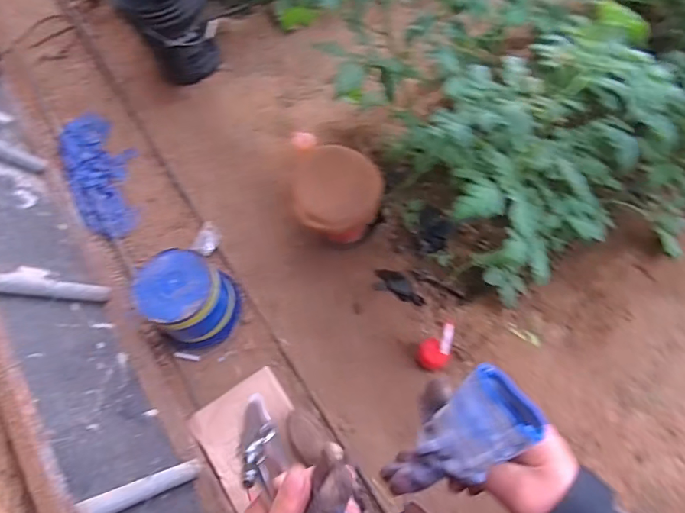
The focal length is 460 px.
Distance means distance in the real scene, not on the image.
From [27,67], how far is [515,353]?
2.192 m

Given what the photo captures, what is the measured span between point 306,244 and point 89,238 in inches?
30.09

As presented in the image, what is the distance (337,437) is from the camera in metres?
1.305

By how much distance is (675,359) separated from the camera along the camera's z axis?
57.18 inches

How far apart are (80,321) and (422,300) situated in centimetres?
102.5

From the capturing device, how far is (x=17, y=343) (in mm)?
1110

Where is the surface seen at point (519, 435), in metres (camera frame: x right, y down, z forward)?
(0.117, 0.118, 0.300)

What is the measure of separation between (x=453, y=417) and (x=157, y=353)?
4.337 ft

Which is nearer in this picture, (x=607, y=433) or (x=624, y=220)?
(x=607, y=433)

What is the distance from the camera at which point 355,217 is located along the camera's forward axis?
1.295m

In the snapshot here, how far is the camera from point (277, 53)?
188.9 cm

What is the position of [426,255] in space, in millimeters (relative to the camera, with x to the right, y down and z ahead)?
(276, -4, 1501)

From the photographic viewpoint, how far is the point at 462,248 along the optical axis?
4.973 ft

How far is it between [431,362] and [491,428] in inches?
40.98

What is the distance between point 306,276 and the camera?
149.4 centimetres

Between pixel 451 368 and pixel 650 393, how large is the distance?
0.639 m

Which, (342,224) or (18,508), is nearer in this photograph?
(18,508)

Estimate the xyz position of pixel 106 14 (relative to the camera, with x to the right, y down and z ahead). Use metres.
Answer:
(-1.053, -1.080, 2.036)

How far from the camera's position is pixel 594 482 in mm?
333

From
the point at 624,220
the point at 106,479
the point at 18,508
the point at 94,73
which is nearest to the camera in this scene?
the point at 18,508

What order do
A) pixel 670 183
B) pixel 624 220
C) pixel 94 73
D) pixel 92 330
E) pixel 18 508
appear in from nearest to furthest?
1. pixel 18 508
2. pixel 670 183
3. pixel 92 330
4. pixel 624 220
5. pixel 94 73

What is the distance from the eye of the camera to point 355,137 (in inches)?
64.08

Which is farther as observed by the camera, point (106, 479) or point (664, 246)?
point (664, 246)
